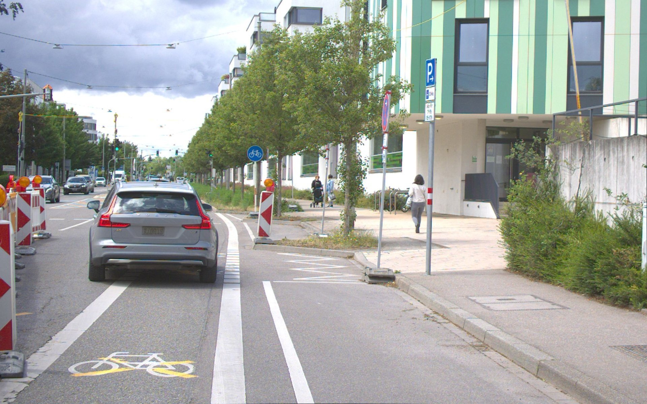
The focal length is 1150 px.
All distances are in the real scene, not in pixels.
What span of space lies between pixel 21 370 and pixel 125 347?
6.31 feet

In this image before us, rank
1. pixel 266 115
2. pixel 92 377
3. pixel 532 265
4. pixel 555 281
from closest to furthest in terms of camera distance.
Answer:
pixel 92 377 < pixel 555 281 < pixel 532 265 < pixel 266 115

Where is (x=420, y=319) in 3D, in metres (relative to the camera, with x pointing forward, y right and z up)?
(13.43, 1.15, -1.41)

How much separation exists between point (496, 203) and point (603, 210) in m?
24.3

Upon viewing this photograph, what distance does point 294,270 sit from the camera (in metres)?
20.2

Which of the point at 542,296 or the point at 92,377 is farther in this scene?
the point at 542,296

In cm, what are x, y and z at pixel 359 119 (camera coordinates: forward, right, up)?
(2568, 84, 175)

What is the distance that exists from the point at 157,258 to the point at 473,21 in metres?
26.0

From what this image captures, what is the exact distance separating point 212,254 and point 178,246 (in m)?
0.48

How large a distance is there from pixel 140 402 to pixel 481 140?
36.3 metres

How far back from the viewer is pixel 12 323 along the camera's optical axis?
29.4 ft

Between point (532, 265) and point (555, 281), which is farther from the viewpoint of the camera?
point (532, 265)

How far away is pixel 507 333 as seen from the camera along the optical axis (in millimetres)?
11488

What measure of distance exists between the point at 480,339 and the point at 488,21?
2903 cm

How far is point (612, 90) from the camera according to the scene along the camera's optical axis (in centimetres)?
3813

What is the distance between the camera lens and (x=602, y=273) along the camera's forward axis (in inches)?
546

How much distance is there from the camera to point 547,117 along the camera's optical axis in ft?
136

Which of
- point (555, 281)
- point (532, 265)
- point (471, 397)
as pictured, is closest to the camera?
point (471, 397)

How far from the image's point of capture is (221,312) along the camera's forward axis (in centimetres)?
1380

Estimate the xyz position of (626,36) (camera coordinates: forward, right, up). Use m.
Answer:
(37.79, 10.00, 5.26)

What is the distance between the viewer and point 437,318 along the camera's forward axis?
13518mm

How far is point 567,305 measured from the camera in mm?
13780

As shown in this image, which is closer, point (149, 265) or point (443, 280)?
point (149, 265)
